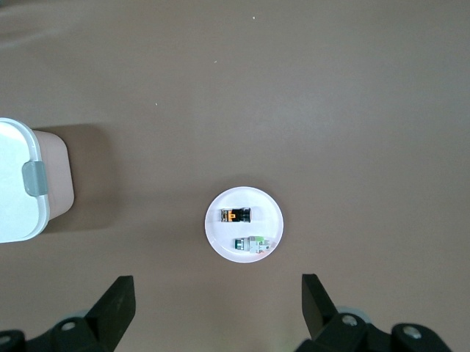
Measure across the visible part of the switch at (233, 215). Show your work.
Actual size ≈ 6.6 cm
Opposite edges: (221, 215), (250, 215)
Apparent size = 250 - 221 = 29 px
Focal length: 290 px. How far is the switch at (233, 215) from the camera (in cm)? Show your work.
Distance from the camera = focal length × actual size / apparent size = 290 × 6.6 / 29 = 66.0 cm
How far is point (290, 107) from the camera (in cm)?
65.1
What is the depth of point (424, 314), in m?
0.694
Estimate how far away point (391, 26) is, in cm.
62.3
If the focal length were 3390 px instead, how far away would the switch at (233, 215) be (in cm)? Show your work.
Distance from the camera = focal length × actual size / apparent size = 3390 × 6.6 / 29 = 771.5 cm
